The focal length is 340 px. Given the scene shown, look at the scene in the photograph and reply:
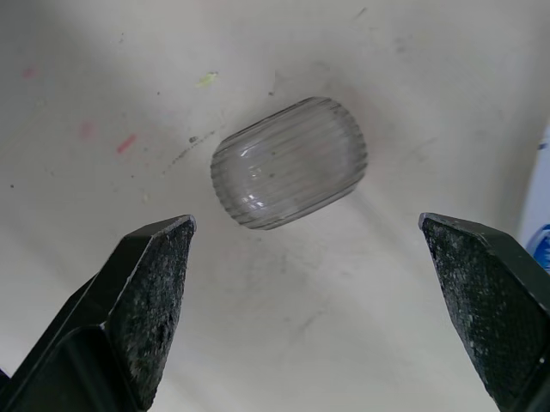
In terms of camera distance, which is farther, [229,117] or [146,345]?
[229,117]

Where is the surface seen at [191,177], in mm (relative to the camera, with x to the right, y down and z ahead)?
(-39, -13, 157)

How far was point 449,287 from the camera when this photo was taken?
0.286 feet

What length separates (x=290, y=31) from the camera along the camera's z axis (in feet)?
0.481

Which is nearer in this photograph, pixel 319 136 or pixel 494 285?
pixel 494 285

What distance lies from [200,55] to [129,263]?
115 mm

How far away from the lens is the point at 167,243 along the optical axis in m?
0.081

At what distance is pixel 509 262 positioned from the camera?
0.217 ft

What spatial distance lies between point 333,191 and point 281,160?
1.11 inches

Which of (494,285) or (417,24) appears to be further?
(417,24)

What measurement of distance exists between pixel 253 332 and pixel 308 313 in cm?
2.9

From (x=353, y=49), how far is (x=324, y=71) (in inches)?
0.63

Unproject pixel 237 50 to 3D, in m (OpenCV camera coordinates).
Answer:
(-0.017, -0.069, 0.148)

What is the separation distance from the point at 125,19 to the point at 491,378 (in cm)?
18.0

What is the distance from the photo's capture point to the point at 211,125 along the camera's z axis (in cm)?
15.4

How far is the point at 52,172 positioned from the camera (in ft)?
0.523

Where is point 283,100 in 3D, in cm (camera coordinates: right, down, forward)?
(0.4, -4.7, 15.0)

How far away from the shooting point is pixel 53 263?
0.166 metres

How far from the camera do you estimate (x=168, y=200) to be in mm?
160

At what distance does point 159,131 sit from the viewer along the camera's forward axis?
155 mm

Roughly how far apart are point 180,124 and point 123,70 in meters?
0.035
